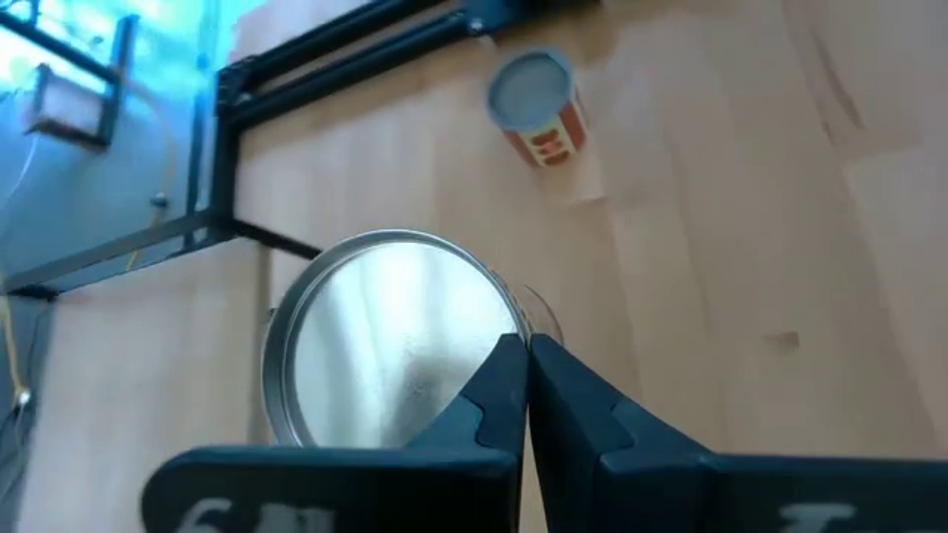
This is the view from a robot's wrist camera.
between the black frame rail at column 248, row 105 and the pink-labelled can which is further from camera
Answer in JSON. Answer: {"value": "black frame rail"}
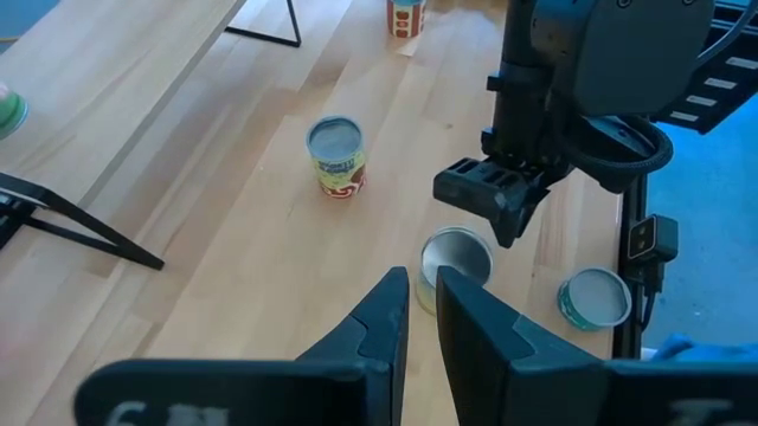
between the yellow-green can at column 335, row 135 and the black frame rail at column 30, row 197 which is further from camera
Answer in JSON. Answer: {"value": "yellow-green can"}
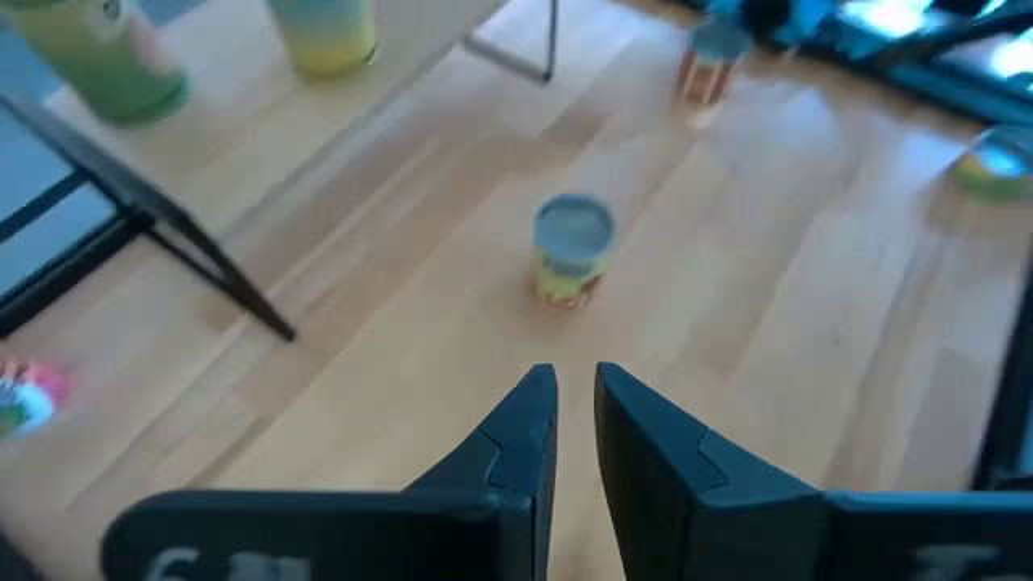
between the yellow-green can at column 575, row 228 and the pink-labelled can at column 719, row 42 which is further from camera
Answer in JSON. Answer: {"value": "pink-labelled can"}
